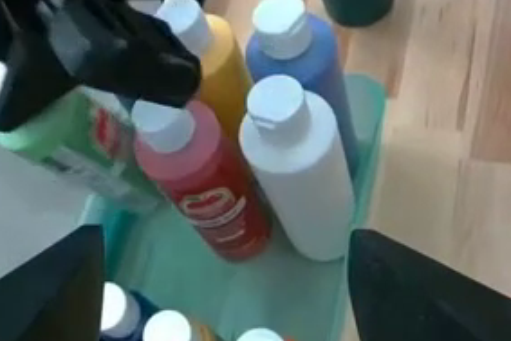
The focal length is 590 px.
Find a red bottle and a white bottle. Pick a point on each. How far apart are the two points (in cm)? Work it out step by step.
Red bottle: pixel (199, 177), depth ≈ 30.2 cm
White bottle: pixel (298, 168), depth ≈ 28.1 cm
Difference across the image ≈ 4.7 cm
Depth difference = 30.2 − 28.1 = 2.1 cm
Total distance = √(difference across the image² + depth difference²) = √(4.7² + 2.1²) = 5.1 cm
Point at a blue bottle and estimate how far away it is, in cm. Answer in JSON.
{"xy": [298, 47], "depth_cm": 29.7}
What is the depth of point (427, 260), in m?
0.09
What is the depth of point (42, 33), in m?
0.24
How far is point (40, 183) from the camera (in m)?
1.62
